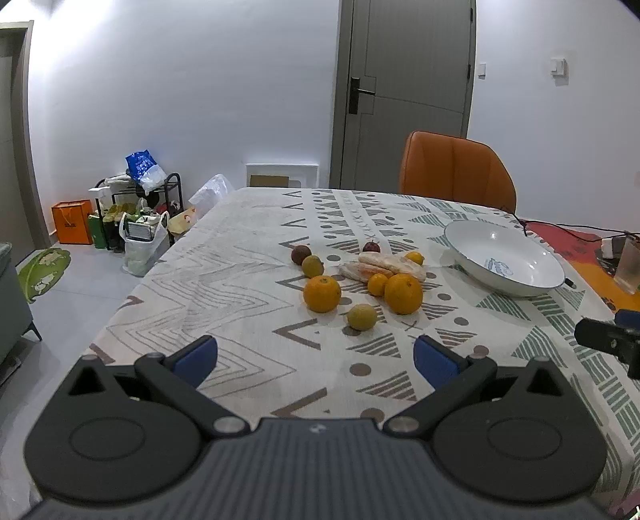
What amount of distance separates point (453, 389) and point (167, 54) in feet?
7.221

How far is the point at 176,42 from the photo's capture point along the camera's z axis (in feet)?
4.452

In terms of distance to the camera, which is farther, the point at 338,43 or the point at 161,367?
the point at 338,43

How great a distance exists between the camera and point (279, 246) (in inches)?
16.43

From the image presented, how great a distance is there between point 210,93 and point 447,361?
2.000m

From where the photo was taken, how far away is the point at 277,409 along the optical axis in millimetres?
203

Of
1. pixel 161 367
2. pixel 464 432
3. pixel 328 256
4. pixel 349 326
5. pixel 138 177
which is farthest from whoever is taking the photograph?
pixel 138 177

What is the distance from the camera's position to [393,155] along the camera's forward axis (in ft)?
5.929

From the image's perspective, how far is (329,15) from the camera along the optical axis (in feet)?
4.374

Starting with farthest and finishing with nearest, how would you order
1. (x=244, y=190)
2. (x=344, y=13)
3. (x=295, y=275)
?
1. (x=344, y=13)
2. (x=244, y=190)
3. (x=295, y=275)

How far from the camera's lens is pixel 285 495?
0.040m

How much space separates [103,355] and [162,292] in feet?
0.354

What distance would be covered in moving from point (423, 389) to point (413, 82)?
1921 millimetres

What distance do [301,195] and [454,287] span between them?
15.59 inches

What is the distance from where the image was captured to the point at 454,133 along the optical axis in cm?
171.6

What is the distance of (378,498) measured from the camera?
3.9 cm

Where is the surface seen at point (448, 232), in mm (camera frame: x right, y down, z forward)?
(202, -54, 427)

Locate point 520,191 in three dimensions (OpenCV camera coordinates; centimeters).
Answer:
(103.4, -38.5, 122.5)

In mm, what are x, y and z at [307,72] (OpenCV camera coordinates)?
(-63, -1187, 1537)

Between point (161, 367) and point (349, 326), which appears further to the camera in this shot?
point (349, 326)

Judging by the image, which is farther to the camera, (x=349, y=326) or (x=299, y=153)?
(x=299, y=153)

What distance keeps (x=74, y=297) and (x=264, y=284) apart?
1800 mm

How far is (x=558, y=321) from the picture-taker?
11.86 inches
